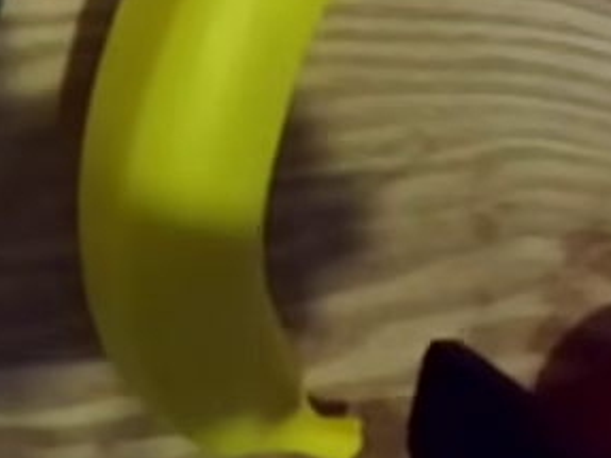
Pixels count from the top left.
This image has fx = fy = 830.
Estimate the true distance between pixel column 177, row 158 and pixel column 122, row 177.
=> 1.1 centimeters
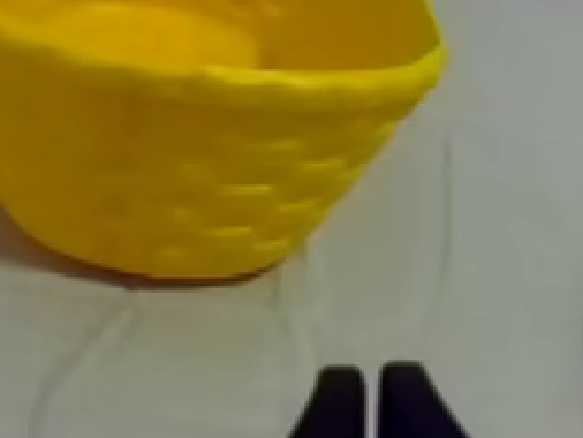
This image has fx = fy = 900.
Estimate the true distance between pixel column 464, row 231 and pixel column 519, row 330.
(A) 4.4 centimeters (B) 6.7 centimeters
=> B
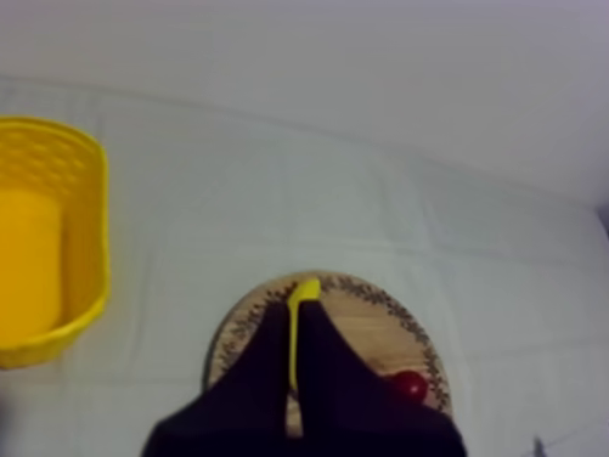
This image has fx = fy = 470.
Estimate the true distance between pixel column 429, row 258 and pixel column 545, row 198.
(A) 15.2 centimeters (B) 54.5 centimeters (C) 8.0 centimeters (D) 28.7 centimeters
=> B
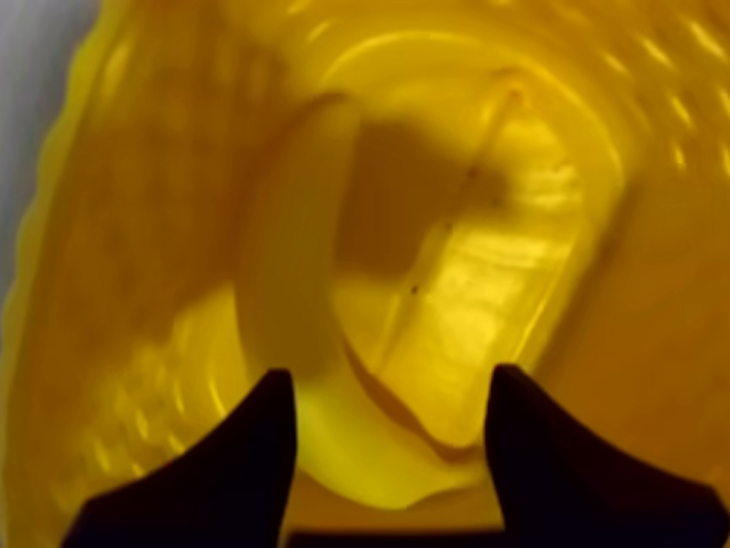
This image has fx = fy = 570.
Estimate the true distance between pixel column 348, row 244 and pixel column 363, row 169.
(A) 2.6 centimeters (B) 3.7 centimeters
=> A
